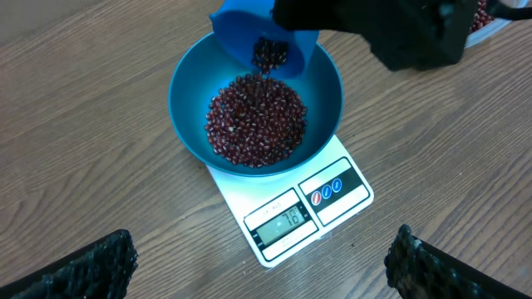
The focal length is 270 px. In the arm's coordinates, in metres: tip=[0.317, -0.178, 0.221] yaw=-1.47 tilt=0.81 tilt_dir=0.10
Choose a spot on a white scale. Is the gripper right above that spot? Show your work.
White scale: pixel (288, 206)
Where the gripper would land: (265, 248)
Error right in the picture ≈ 0.025 m
Error up in the picture ≈ 0.046 m
Picture right, in the arm's axes = (cos(yaw), sin(yaw)) = (cos(-1.47), sin(-1.47)) = (0.101, -0.995)
Picture up, in the arm's axes = (-sin(yaw), cos(yaw)) = (0.995, 0.101)
Move = error right * picture right + error up * picture up = 0.025 * (0.101, -0.995) + 0.046 * (0.995, 0.101) = (0.048, -0.020) m
Target = tip + move = (0.317, -0.178) + (0.048, -0.020) = (0.365, -0.198) m
Distance to move = sqrt(0.048^2 + (-0.020)^2) = 0.052 m
Lined up (within 0.02 m)? 0.052 >= 0.02, so no
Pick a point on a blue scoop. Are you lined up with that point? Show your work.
Blue scoop: pixel (243, 21)
Where the gripper would land: (265, 248)
Error right in the picture ≈ -0.018 m
Error up in the picture ≈ 0.166 m
Picture right, in the arm's axes = (cos(yaw), sin(yaw)) = (cos(-1.47), sin(-1.47)) = (0.101, -0.995)
Picture up, in the arm's axes = (-sin(yaw), cos(yaw)) = (0.995, 0.101)
Move = error right * picture right + error up * picture up = -0.018 * (0.101, -0.995) + 0.166 * (0.995, 0.101) = (0.163, 0.035) m
Target = tip + move = (0.317, -0.178) + (0.163, 0.035) = (0.480, -0.143) m
Distance to move = sqrt(0.163^2 + 0.035^2) = 0.167 m
Lined up (within 0.02 m)? 0.167 >= 0.02, so no
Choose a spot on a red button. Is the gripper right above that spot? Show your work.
Red button: pixel (317, 195)
Where the gripper would land: (265, 248)
Error right in the picture ≈ 0.058 m
Error up in the picture ≈ 0.058 m
Picture right, in the arm's axes = (cos(yaw), sin(yaw)) = (cos(-1.47), sin(-1.47)) = (0.101, -0.995)
Picture up, in the arm's axes = (-sin(yaw), cos(yaw)) = (0.995, 0.101)
Move = error right * picture right + error up * picture up = 0.058 * (0.101, -0.995) + 0.058 * (0.995, 0.101) = (0.064, -0.052) m
Target = tip + move = (0.317, -0.178) + (0.064, -0.052) = (0.381, -0.230) m
Distance to move = sqrt(0.064^2 + (-0.052)^2) = 0.082 m
Lined up (within 0.02 m)? 0.082 >= 0.02, so no
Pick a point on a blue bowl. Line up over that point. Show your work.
Blue bowl: pixel (208, 69)
Where the gripper would land: (265, 248)
Error right in the picture ≈ -0.066 m
Error up in the picture ≈ 0.190 m
Picture right, in the arm's axes = (cos(yaw), sin(yaw)) = (cos(-1.47), sin(-1.47)) = (0.101, -0.995)
Picture up, in the arm's axes = (-sin(yaw), cos(yaw)) = (0.995, 0.101)
Move = error right * picture right + error up * picture up = -0.066 * (0.101, -0.995) + 0.190 * (0.995, 0.101) = (0.182, 0.085) m
Target = tip + move = (0.317, -0.178) + (0.182, 0.085) = (0.499, -0.093) m
Distance to move = sqrt(0.182^2 + 0.085^2) = 0.201 m
Lined up already (within 0.02 m)? 0.201 >= 0.02, so no
